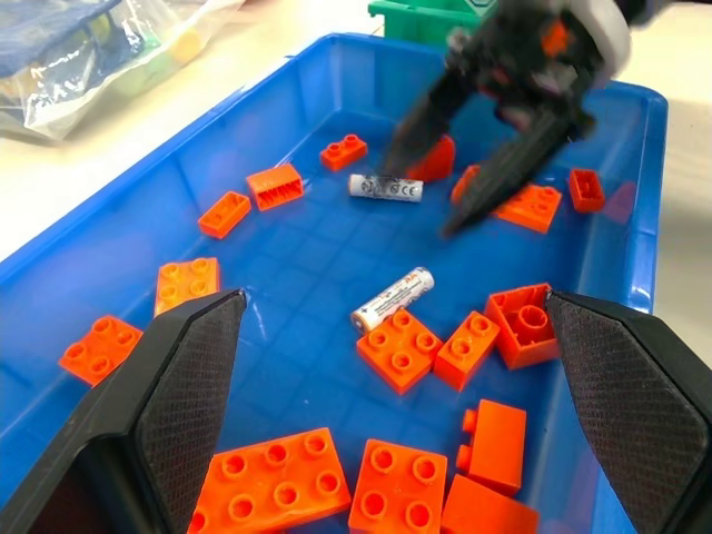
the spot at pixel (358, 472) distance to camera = 6.8in
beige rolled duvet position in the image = can't see any beige rolled duvet
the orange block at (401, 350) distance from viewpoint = 7.8in
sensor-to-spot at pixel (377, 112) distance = 13.3in
